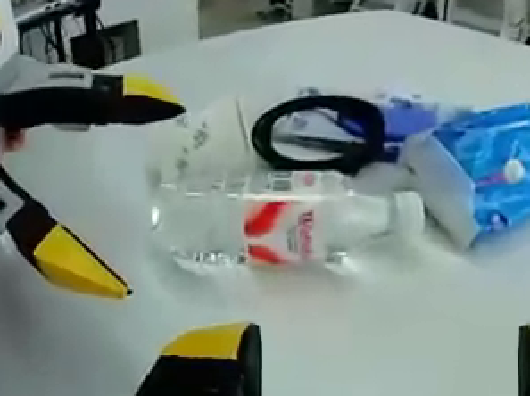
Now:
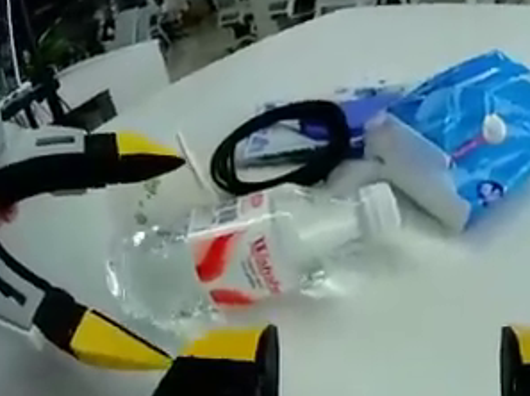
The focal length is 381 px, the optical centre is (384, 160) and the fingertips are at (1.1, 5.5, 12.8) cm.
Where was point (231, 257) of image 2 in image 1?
[280, 222]
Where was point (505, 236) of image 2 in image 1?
[505, 259]
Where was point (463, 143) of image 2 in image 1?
[486, 176]
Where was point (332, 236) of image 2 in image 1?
[366, 225]
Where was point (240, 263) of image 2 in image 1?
[286, 228]
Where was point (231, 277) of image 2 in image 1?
[273, 238]
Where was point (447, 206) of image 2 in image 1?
[461, 224]
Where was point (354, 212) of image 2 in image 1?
[387, 210]
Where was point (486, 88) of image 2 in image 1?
[515, 136]
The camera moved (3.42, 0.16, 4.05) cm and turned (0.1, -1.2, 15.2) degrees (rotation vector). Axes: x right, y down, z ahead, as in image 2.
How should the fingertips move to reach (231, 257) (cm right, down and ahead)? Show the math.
Match in image 1: (280, 222)
Lens distortion: too large to triangulate
Depth by eye ≈ 19.1 cm
Right of the camera ≈ -8.4 cm
Down from the camera ≈ 5.3 cm
Offset = (right, down, depth) - fingertips = (-8.4, 5.3, 19.1) - (1.1, 5.5, 12.8) = (-9.5, -0.2, 6.3) cm
Between the fingers? no
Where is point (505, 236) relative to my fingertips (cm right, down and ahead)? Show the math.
Match in image 1: (505, 259)
Lens distortion: too large to triangulate
Depth by eye ≈ 23.5 cm
Right of the camera ≈ 7.9 cm
Down from the camera ≈ 5.0 cm
Offset = (right, down, depth) - fingertips = (7.9, 5.0, 23.5) - (1.1, 5.5, 12.8) = (6.8, -0.5, 10.7) cm
Between the fingers? no
